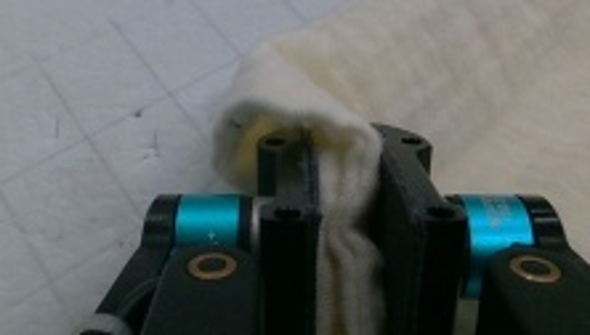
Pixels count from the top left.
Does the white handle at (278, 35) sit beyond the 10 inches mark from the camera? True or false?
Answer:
not in this picture
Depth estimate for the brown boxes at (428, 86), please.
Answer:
not in this picture
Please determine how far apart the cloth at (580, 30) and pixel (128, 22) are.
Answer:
approx. 4.6 inches
